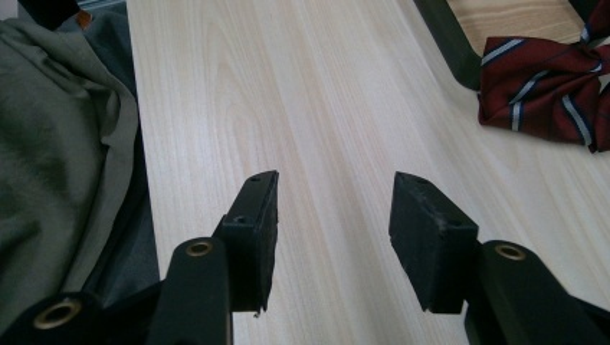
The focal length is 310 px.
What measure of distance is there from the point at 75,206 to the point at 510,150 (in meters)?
0.336

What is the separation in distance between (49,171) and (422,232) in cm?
29.7

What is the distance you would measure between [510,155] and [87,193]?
0.330 m

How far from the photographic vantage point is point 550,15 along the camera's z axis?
0.228 metres

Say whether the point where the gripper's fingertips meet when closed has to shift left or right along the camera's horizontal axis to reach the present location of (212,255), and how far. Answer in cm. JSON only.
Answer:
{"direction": "left", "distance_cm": 2.9}

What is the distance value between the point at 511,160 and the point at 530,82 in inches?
1.95

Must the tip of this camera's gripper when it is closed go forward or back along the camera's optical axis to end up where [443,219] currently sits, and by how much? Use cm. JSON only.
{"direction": "back", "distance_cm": 4.1}

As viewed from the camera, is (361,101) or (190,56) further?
(190,56)

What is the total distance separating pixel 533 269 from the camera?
0.062 metres

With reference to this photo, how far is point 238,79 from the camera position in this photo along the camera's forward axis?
23.6 centimetres

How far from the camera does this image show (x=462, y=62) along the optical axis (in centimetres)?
21.3

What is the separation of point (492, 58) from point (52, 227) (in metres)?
0.341

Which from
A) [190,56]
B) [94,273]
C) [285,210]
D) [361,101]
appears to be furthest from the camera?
[94,273]

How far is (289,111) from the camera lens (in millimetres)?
226

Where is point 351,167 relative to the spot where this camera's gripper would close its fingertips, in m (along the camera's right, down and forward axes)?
(0.023, -0.010, 0.098)

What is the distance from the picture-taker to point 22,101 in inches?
10.30

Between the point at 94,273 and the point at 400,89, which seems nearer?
the point at 400,89

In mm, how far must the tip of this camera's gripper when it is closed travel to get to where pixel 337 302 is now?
102

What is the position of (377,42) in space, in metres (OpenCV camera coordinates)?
(0.056, -0.100, 0.239)

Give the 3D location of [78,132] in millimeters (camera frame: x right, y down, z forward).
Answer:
(-201, -35, 276)

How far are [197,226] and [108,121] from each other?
174mm

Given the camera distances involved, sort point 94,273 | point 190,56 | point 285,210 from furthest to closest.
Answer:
point 94,273, point 190,56, point 285,210

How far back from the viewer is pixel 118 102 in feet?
1.014

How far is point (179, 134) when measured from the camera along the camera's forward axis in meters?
0.225

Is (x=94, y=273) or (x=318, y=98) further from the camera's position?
(x=94, y=273)

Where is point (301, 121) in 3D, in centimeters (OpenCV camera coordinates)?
(-0.2, -3.6, 22.3)

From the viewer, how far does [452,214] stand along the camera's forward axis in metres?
0.073
